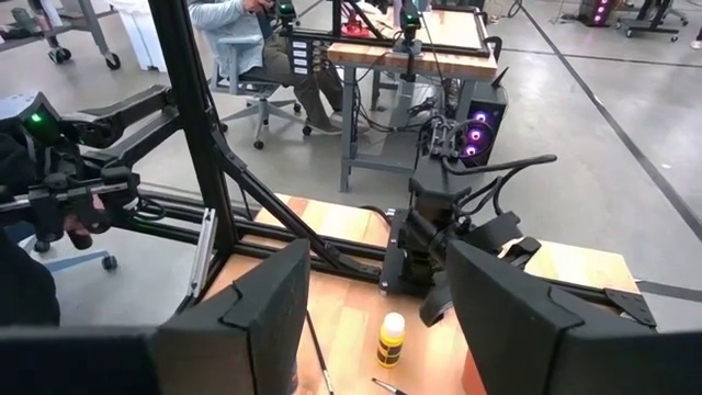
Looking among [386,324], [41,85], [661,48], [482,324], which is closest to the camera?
[482,324]

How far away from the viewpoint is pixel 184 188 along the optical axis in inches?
84.55

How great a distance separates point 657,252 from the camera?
186.2 centimetres

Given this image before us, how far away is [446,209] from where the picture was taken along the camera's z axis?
16.92 inches

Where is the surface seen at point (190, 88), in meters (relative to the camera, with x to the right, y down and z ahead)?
(-0.217, -0.146, 0.484)

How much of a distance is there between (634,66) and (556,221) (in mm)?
3393

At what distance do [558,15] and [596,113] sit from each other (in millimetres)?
3546

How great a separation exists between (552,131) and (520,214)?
1.20m

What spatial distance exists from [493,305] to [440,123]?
394 mm

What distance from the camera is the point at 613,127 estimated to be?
293.5cm

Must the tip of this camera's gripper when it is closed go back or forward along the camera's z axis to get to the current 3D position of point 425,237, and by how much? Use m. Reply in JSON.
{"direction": "forward", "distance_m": 0.353}

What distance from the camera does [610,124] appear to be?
2.98 m

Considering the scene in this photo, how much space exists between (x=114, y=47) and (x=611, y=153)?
4.96 metres

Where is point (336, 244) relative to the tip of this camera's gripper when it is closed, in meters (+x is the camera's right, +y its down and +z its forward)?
(-0.036, 0.076, 0.575)

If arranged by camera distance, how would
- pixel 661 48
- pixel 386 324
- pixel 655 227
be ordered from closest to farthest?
pixel 386 324
pixel 655 227
pixel 661 48

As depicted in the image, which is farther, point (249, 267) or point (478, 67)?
point (478, 67)

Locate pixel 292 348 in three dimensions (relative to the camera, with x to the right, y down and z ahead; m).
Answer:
(-0.014, 0.037, 0.086)

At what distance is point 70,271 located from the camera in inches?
64.80

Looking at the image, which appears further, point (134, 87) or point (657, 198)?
point (134, 87)

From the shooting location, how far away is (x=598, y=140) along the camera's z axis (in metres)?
2.76

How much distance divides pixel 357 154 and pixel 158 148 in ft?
4.71

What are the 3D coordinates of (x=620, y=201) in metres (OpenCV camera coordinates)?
(1.687, 0.040, 2.196)

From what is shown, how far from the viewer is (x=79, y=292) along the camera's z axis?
156.4cm

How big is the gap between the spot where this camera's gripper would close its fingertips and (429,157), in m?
0.34

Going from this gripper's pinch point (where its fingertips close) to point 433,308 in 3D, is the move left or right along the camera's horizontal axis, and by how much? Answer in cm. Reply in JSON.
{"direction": "right", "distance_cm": 8.1}

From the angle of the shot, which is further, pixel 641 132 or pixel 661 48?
pixel 661 48

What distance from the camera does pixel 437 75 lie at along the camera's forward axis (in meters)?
1.63
